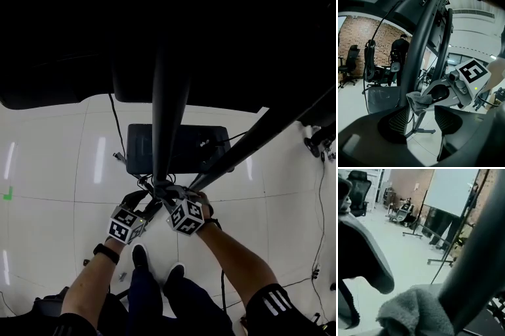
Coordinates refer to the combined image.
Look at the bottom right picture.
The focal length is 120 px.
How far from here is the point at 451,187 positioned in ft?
6.407

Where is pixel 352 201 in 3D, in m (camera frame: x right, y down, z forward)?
(-1.254, -0.998, 1.894)

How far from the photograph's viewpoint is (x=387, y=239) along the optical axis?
7.694ft

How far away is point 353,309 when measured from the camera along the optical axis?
0.062m

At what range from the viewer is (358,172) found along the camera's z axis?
1.787m

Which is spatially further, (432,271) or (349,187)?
(432,271)

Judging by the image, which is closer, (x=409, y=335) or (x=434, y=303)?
(x=409, y=335)

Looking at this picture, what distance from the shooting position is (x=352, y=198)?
1879mm

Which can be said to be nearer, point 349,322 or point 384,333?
point 349,322

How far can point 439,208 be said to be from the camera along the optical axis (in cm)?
215.0

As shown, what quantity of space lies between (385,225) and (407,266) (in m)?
1.886

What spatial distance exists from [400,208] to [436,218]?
141.4cm

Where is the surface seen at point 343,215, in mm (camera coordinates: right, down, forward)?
(-89, -46, 116)

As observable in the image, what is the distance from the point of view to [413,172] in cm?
462.1

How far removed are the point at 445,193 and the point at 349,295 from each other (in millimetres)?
2344

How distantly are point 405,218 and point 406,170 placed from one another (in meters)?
2.555

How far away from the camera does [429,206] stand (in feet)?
8.018

